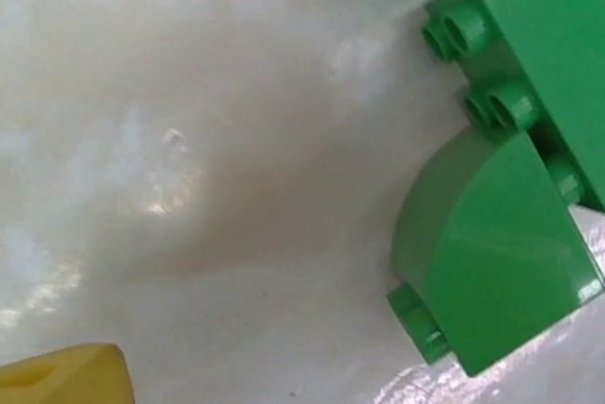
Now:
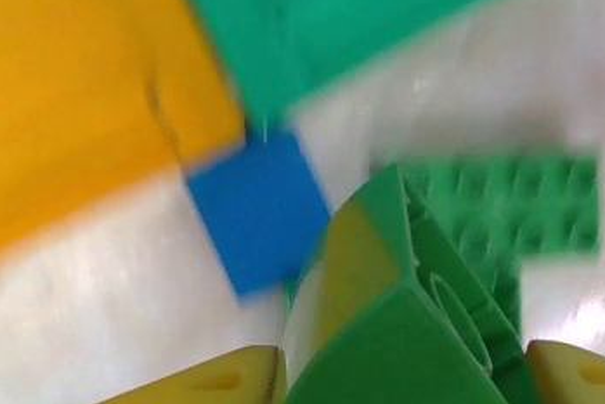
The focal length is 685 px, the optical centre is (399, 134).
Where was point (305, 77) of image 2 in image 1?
out of view
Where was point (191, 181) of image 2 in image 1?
out of view
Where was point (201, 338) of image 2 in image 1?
out of view
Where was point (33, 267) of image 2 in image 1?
out of view
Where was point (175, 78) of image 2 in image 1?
out of view
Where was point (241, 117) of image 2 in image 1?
out of view
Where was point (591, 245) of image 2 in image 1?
out of view
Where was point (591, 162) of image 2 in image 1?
out of view
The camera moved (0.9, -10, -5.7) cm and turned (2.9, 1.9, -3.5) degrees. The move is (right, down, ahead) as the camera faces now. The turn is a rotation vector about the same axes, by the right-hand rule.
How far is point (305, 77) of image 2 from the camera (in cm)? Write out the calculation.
Same point in image 1: out of view, so can't triangulate
Depth ≈ 15.7 cm
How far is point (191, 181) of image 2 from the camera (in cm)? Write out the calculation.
Same point in image 1: out of view, so can't triangulate
Depth ≈ 17.4 cm
